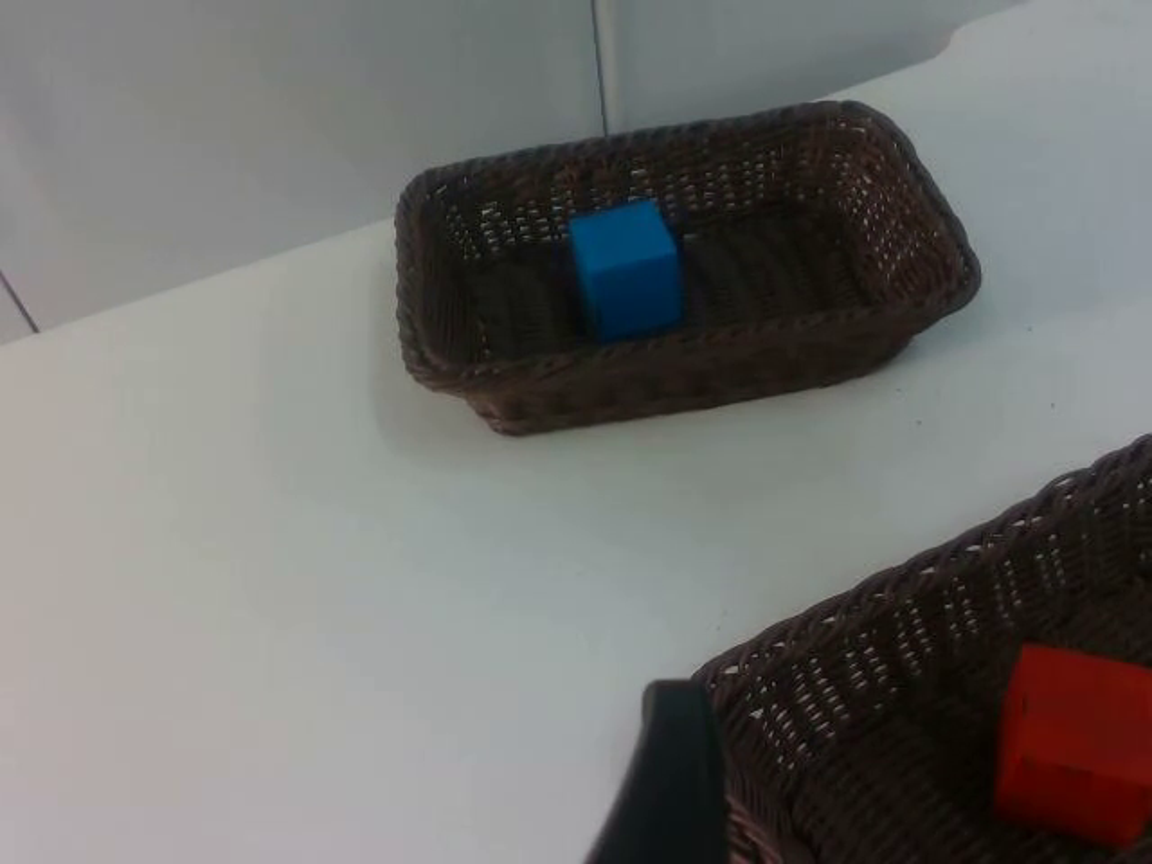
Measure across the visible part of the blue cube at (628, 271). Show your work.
Real span ≈ 5.5 cm
Opposite edges: (579, 282), (679, 260)
Span in the image = √((679 − 579)² + (282 − 260)²) = 102 px
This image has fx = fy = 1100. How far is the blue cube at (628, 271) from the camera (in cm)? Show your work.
Distance from the camera = focal length × real span / span in the image = 1100 × 5.5 / 102 = 59.3 cm
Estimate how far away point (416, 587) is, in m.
0.542
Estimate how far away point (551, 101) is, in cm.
74.1
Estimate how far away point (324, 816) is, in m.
0.468
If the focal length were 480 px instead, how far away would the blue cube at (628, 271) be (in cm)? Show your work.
Distance from the camera = focal length × real span / span in the image = 480 × 5.5 / 102 = 25.9 cm
